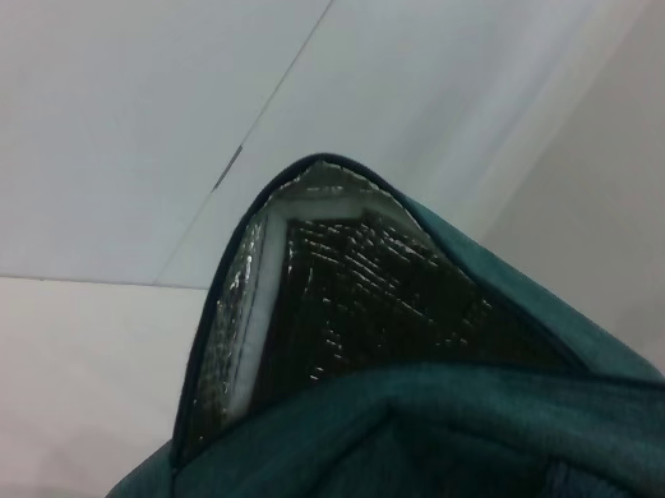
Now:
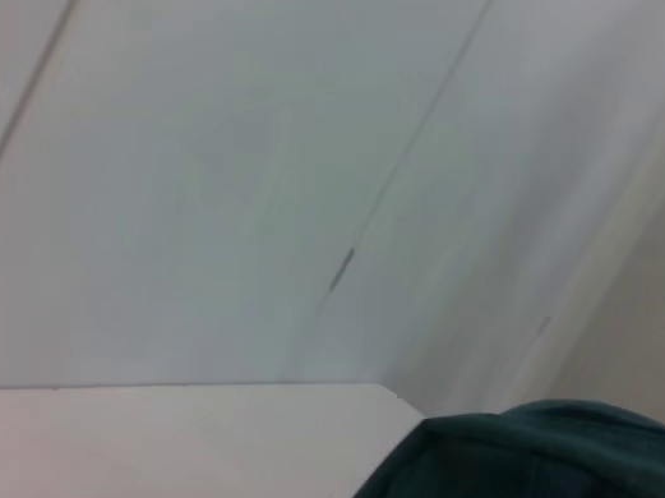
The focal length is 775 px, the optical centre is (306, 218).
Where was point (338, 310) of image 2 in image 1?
[223, 213]
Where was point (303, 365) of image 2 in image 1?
[182, 269]
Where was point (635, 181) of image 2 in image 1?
[532, 110]
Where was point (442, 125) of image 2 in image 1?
[344, 19]
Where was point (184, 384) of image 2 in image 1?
[42, 280]
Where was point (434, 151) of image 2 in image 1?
[335, 48]
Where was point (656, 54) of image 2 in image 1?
out of view
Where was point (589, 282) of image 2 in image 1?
[480, 209]
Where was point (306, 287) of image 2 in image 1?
[188, 184]
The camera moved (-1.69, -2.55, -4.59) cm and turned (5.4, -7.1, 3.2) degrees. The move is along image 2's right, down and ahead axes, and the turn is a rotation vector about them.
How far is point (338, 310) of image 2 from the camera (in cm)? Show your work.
In image 1: (223, 213)
Lens distortion: small
With the camera's turn undone = (223, 213) rotated by (-5.4, 7.1, -3.2) degrees = (321, 288)
Shift in y = 288 - 310 = -22 px
Pixels from centre = 288 - 218 = 70 px
Depth = (focal length * move down - pixels from centre * move ahead) / shift = (775 * (-2.55) - 70 * (-4.59)) / (-22) = (-1976.25 - (-321.3)) / (-22) = -1654.95 / (-22) = 75.2 cm
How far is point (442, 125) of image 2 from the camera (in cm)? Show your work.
In image 1: (344, 19)
Lens distortion: small
With the camera's turn undone = (344, 19) rotated by (-5.4, 7.1, -3.2) degrees = (431, 89)
Shift in y = 89 - 125 = -36 px
Pixels from centre = 89 - 218 = -129 px
Depth = (focal length * move down - pixels from centre * move ahead) / shift = (775 * (-2.55) - (-129) * (-4.59)) / (-36) = (-1976.25 - 592.11) / (-36) = -2568.36 / (-36) = 71.3 cm
